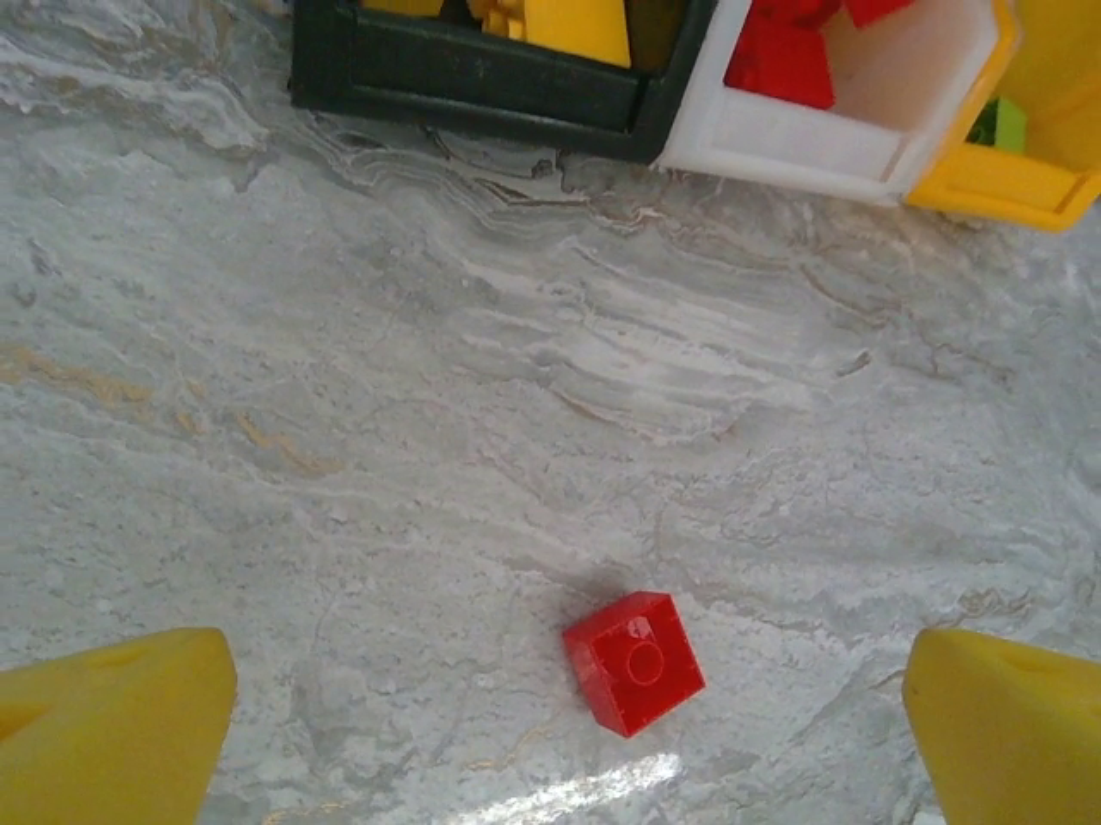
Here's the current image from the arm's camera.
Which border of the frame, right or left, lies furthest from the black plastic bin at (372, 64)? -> right
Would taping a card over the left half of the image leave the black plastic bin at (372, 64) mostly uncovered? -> no
